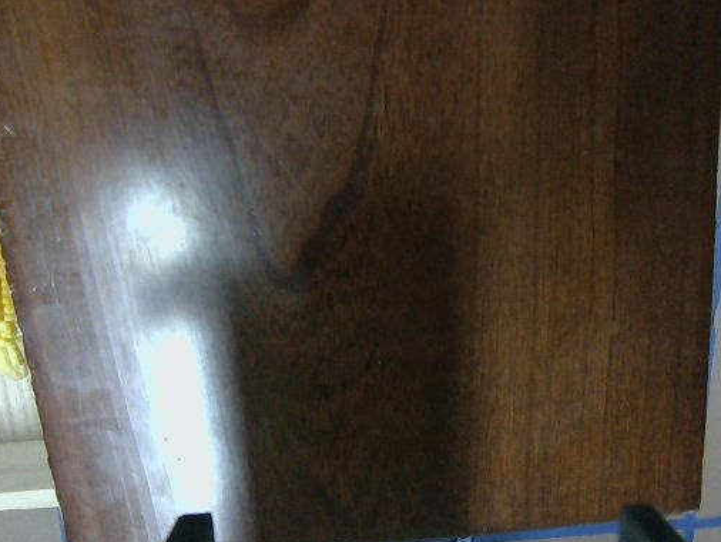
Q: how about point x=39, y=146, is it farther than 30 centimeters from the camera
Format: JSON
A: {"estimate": false}
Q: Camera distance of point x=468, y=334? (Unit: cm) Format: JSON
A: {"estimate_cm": 27.0}
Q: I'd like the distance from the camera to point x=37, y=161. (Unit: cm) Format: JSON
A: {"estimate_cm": 24.0}
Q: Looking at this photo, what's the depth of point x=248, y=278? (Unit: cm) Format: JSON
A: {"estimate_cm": 25.8}
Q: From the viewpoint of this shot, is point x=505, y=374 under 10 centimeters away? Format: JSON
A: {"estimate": false}
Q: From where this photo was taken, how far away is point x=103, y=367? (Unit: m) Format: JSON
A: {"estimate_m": 0.262}
